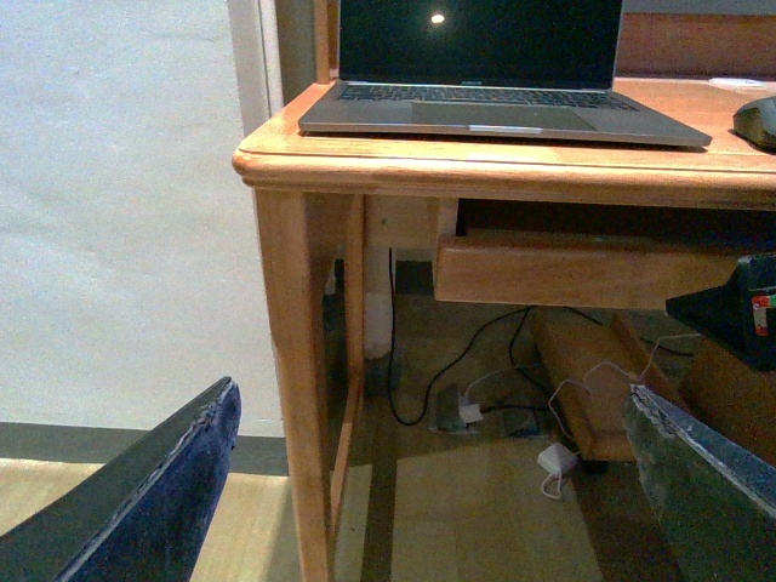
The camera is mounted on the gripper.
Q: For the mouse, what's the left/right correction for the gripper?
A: Should be 0.279 metres right.
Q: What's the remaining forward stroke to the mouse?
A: 0.312 metres ahead.
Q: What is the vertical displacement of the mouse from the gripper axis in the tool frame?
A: A correction of 0.003 metres up.
